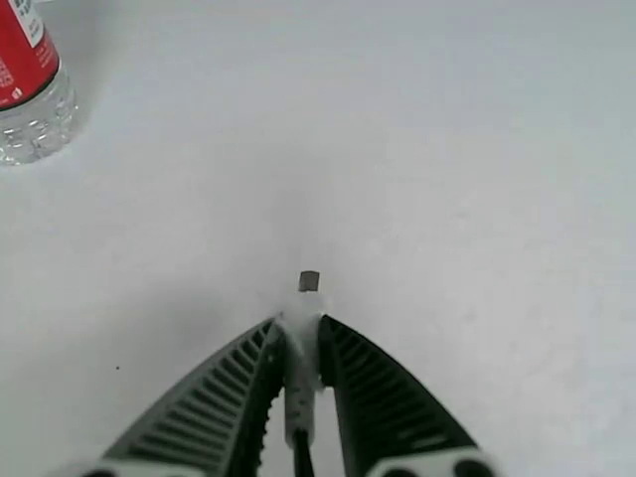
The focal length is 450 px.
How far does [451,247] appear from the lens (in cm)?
18.8

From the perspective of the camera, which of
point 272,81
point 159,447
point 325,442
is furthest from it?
point 272,81

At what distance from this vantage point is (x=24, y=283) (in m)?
0.167

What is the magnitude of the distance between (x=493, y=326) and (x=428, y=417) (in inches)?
3.98

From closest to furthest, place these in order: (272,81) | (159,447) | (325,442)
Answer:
1. (159,447)
2. (325,442)
3. (272,81)

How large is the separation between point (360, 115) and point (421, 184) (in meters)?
0.044

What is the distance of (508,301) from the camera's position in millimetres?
180

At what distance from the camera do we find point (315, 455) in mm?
146

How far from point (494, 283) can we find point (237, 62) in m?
0.156

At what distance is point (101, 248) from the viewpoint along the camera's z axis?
175mm

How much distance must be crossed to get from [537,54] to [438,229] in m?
0.124

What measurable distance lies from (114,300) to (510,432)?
14.9 centimetres

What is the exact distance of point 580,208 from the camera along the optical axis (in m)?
0.202

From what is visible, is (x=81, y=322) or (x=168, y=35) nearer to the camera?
(x=81, y=322)

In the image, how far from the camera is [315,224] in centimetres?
18.7

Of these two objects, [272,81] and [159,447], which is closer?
[159,447]

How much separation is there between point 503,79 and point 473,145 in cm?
4.7

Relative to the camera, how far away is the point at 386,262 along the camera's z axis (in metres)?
0.183

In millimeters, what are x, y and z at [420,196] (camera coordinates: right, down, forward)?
(49, -16, 198)

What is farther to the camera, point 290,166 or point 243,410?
point 290,166

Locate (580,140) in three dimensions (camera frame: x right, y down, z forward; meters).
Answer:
(0.131, -0.044, 0.218)

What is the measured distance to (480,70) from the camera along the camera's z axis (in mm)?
232

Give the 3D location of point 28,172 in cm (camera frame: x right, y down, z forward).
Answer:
(-11.4, -2.5, 18.6)
